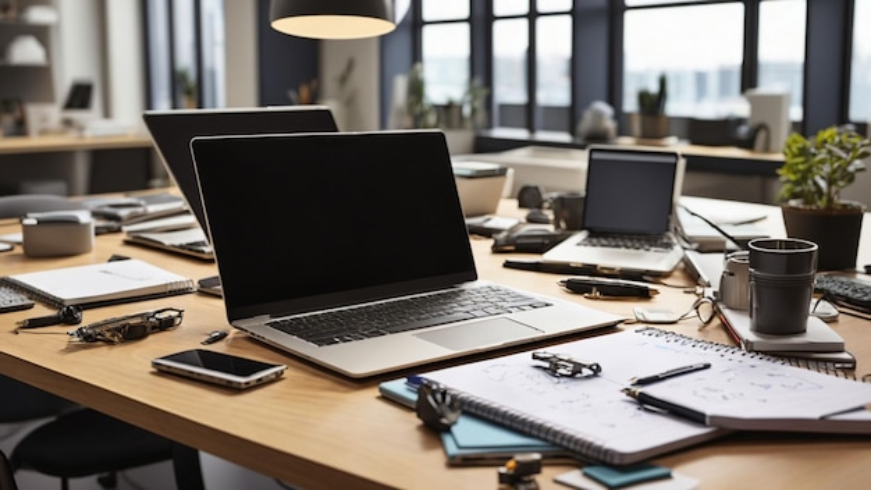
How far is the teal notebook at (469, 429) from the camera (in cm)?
108.7
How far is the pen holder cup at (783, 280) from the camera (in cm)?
146.8
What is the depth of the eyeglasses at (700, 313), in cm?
171.9
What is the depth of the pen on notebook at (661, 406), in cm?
115.5
